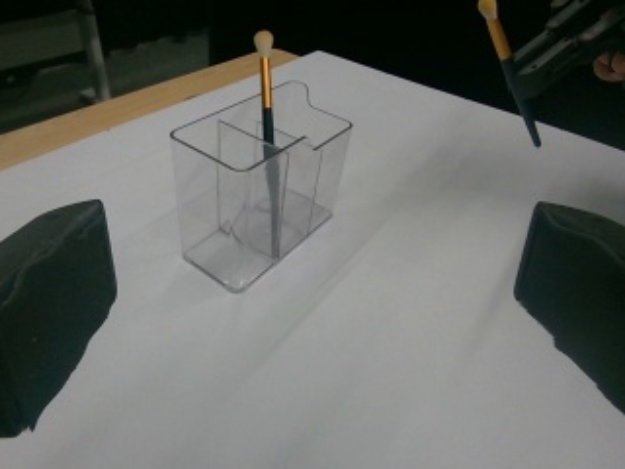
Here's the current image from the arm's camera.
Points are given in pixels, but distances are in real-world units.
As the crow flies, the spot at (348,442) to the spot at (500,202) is 29.6 centimeters.
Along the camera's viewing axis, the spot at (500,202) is 42.7 centimeters out.
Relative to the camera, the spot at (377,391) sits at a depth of 25.2 centimeters.
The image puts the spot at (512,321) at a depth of 30.9 centimeters.
